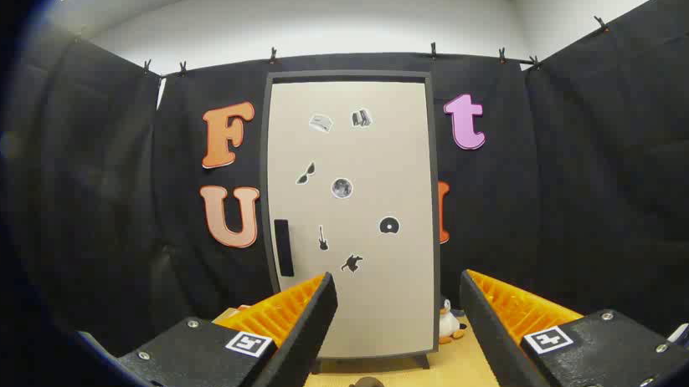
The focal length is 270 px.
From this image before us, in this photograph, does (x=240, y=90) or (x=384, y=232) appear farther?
(x=240, y=90)

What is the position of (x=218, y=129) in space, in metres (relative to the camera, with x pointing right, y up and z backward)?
(-0.574, 0.302, -1.101)

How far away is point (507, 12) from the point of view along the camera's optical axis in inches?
49.96

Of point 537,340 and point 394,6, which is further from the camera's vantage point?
point 394,6

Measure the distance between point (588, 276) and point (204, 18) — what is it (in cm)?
258.0

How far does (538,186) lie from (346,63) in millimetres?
1126

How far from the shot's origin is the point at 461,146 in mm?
1076

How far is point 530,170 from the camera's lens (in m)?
1.052

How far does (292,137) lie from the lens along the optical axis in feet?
1.832

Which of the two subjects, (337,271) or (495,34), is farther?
(495,34)

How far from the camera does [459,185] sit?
3.495 feet

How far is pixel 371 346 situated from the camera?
0.563 metres

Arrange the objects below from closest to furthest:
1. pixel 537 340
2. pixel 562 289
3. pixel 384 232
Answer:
pixel 537 340, pixel 384 232, pixel 562 289

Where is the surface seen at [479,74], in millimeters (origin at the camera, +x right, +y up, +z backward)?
(644, 664, -1103)

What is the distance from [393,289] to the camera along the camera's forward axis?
0.558 metres

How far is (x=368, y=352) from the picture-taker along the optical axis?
0.564 metres

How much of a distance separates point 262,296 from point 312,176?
78.9 cm

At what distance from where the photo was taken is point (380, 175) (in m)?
0.555

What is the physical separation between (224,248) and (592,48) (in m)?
1.867

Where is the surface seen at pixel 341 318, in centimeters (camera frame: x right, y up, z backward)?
(-1.9, -32.3, -56.2)

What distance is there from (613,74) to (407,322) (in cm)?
124.8

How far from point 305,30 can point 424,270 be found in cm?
143.4

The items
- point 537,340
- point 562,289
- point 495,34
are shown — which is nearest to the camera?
point 537,340
